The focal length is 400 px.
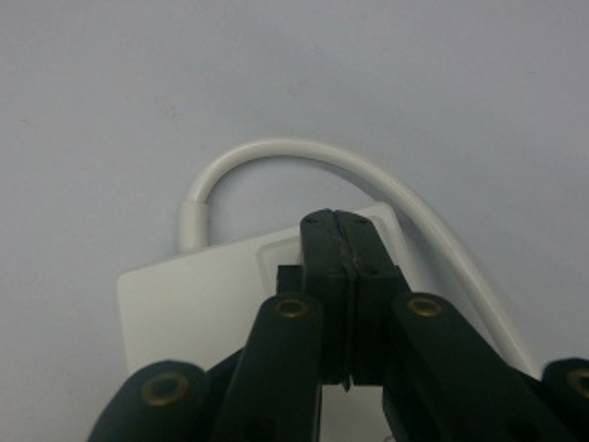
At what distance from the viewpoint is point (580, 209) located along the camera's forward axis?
136 millimetres

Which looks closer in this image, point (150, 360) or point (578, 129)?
point (150, 360)

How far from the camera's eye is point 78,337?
0.134m

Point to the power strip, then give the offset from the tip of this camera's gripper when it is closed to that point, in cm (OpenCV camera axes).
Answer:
(194, 297), offset (-3.7, 1.5, -0.1)

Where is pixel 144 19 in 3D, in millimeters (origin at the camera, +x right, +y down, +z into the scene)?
(-63, -85, 169)

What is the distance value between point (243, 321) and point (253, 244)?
21 millimetres

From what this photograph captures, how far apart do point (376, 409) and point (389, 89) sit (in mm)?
116

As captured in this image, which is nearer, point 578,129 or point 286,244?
point 286,244

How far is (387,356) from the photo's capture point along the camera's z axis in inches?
2.97

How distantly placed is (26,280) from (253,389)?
124 mm

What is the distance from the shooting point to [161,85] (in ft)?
0.523

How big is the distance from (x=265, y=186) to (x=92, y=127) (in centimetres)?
7.4

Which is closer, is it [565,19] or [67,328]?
[67,328]

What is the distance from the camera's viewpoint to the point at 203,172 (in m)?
0.139

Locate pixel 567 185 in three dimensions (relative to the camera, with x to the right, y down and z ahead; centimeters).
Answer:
(9.6, -1.3, 13.9)

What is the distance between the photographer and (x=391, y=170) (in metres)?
0.144

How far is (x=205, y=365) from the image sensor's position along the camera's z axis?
10.6cm

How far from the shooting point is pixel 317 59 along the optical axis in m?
0.158
